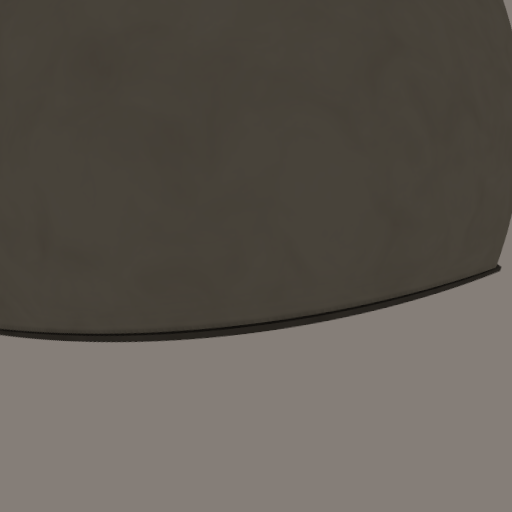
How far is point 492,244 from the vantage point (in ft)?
4.316

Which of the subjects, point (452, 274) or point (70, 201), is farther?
point (452, 274)

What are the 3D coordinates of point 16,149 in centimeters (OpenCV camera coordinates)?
(-109.0, -48.5, 61.3)

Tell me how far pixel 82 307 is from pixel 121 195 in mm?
672

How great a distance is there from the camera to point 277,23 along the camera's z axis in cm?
60.5

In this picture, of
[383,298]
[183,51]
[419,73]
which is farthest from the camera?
[383,298]

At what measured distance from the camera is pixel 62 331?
1069 millimetres

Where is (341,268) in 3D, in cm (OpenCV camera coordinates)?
(42.4, 6.2, 113.5)

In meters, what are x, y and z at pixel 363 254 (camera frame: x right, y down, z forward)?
(0.540, -0.008, 1.119)

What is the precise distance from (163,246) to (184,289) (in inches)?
9.00

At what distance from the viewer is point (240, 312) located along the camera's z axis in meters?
1.161

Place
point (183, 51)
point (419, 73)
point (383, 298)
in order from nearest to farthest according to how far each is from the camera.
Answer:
point (183, 51), point (419, 73), point (383, 298)

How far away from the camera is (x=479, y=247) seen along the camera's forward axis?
1.289 metres

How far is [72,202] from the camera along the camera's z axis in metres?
0.792

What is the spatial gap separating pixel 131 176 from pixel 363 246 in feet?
3.558

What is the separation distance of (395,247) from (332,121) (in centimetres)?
73.4

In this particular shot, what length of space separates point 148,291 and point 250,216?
1.923 ft

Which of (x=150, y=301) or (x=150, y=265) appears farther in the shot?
(x=150, y=301)

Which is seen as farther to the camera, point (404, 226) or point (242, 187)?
point (404, 226)

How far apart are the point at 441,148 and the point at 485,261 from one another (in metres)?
1.257

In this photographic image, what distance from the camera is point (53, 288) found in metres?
0.943

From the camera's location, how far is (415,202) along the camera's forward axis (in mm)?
1032

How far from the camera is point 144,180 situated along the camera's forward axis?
0.819 metres
